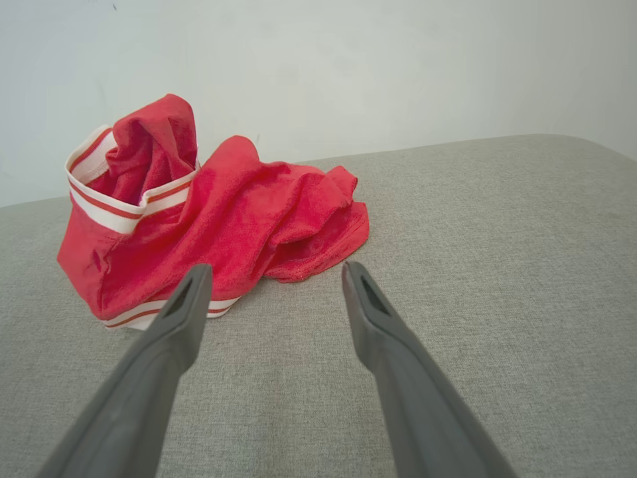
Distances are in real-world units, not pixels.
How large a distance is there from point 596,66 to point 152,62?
29.31 inches

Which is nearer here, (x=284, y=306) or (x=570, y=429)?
(x=570, y=429)

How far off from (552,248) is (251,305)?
0.23 meters

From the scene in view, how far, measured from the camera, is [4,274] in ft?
0.98

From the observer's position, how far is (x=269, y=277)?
24.3 centimetres

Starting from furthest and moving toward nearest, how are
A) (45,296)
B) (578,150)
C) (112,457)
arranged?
(578,150) → (45,296) → (112,457)

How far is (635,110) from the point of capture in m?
0.61

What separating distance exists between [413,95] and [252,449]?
0.60m

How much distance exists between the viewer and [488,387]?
17.8 centimetres

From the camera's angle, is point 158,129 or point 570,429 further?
point 158,129

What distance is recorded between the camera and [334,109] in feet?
1.99

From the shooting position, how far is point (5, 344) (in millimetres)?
225

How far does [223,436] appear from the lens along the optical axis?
167 millimetres

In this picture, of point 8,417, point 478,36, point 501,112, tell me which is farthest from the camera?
point 501,112

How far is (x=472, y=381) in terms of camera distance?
0.18 meters

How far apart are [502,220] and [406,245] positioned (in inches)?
3.46

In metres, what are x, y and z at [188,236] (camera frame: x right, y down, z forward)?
(-0.084, -0.002, 0.206)

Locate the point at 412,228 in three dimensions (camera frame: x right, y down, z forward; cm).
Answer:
(8.0, -0.9, 28.9)

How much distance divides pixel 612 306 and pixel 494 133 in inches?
19.63

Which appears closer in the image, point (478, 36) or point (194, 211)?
point (194, 211)

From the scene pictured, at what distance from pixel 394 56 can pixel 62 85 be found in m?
0.60

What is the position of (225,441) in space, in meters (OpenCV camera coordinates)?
(-0.050, 0.111, 0.165)

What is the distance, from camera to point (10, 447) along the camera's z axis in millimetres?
169
